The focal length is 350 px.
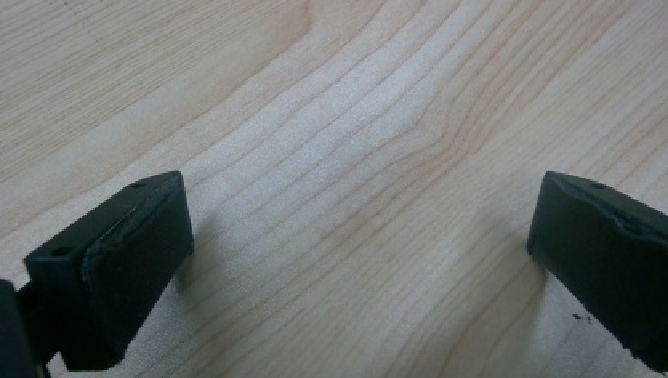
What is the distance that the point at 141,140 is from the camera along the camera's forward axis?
0.11 meters

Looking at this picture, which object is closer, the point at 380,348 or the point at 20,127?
the point at 380,348

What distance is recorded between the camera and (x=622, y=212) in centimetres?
6.4

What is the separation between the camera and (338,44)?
125 mm

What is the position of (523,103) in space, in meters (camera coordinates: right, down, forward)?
(0.064, -0.029, 0.116)

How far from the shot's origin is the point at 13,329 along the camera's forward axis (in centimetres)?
4.8

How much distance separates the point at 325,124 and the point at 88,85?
83mm

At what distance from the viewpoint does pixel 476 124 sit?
0.11 meters

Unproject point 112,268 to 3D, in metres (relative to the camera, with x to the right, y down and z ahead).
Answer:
(-0.037, 0.013, 0.058)

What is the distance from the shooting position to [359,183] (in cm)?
10.6

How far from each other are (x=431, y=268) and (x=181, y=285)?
6.9 centimetres

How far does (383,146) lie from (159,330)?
82 millimetres

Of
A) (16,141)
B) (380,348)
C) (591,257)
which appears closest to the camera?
(591,257)

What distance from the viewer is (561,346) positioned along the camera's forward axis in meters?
0.09

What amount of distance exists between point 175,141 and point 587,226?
4.40 inches

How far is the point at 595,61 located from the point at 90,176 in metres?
0.17

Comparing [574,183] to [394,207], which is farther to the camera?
[394,207]

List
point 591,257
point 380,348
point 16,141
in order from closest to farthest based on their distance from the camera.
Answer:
1. point 591,257
2. point 380,348
3. point 16,141

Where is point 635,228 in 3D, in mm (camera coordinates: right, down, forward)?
(53, 7, 61)

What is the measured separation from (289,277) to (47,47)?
0.397 ft

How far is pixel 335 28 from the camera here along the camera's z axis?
128mm

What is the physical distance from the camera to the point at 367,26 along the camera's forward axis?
129 millimetres

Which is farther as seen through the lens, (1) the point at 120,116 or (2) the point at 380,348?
(1) the point at 120,116
